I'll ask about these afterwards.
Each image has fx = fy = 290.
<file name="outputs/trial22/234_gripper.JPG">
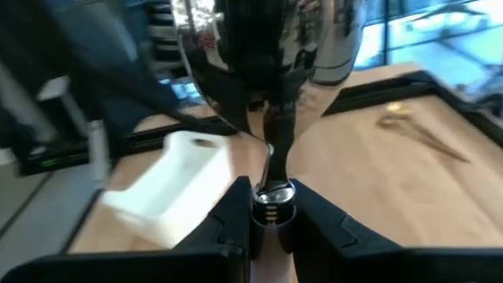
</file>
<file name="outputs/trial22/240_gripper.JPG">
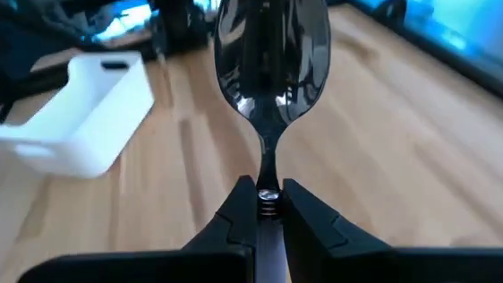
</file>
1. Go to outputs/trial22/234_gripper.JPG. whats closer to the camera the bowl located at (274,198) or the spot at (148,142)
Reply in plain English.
The bowl located at (274,198) is in front.
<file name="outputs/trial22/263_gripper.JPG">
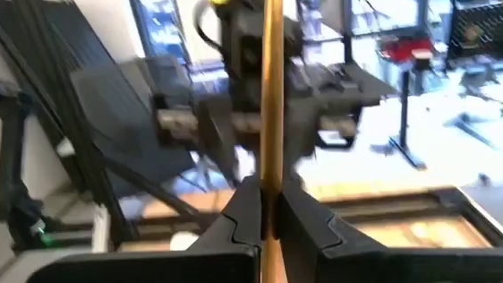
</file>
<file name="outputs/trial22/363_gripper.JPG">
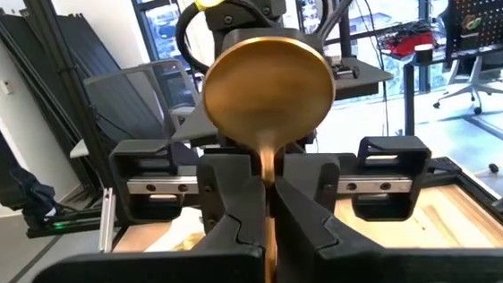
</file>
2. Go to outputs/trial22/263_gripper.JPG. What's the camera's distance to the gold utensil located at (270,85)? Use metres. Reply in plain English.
Depth: 0.091 m.
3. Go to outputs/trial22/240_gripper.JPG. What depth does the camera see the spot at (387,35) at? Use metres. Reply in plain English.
0.524 m from the camera.
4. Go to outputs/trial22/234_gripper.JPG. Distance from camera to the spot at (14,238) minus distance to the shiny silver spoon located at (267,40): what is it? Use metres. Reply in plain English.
by 1.716 m
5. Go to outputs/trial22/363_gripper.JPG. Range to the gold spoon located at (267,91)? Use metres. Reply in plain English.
About 0.091 m.
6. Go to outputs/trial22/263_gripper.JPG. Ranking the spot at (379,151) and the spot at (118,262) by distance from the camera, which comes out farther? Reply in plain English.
The spot at (379,151) is deeper.
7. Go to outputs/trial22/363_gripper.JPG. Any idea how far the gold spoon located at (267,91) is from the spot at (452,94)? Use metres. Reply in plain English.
Looks like 3.736 m.
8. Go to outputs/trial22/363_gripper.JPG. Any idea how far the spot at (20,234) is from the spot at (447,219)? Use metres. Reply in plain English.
Estimated: 3.001 m.
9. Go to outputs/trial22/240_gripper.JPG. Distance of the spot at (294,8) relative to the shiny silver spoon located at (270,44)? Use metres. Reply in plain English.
0.014 m or so.
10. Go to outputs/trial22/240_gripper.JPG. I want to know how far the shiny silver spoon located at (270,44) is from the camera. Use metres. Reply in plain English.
The shiny silver spoon located at (270,44) sits about 0.099 m away.
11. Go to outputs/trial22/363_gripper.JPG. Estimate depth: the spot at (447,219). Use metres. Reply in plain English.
The camera is 0.509 m from the spot at (447,219).
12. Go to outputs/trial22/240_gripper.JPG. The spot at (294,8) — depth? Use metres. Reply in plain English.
The camera is 0.097 m from the spot at (294,8).
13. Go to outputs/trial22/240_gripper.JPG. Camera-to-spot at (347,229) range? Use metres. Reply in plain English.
0.068 m from the camera.
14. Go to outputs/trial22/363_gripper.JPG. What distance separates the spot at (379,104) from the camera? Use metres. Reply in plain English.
3.379 m.
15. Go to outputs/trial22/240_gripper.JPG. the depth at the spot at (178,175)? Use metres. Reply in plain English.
Depth: 0.372 m.
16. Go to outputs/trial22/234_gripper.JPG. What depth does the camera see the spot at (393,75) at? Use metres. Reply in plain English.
The camera is 0.707 m from the spot at (393,75).
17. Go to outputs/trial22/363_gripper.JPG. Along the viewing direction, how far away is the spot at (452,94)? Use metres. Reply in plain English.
Estimated at 3.111 m.
